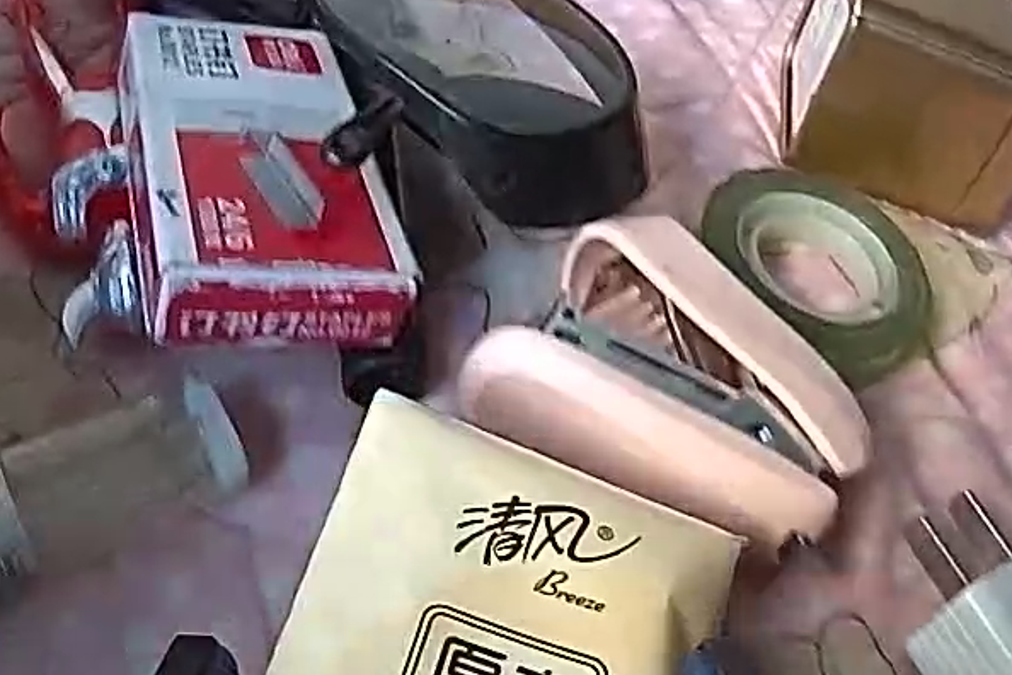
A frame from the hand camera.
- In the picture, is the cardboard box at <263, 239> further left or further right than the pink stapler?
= left
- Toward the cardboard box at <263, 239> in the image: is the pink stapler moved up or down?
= up
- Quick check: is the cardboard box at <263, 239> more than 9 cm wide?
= No.
